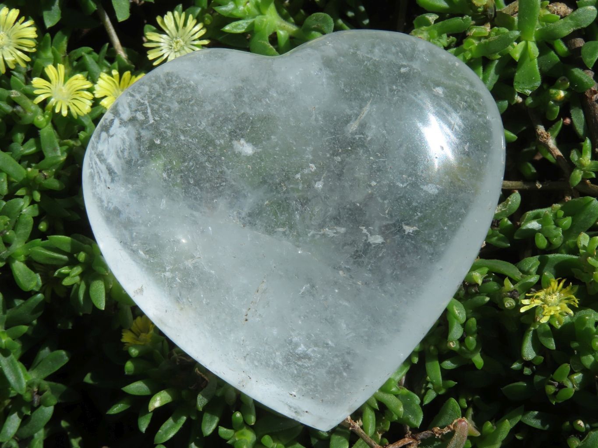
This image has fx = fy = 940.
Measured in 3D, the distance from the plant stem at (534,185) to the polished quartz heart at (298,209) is 6 centimeters.
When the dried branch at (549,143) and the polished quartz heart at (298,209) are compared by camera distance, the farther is the dried branch.
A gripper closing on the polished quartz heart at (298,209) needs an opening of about 8 centimeters.
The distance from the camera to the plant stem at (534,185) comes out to 21 centimeters.
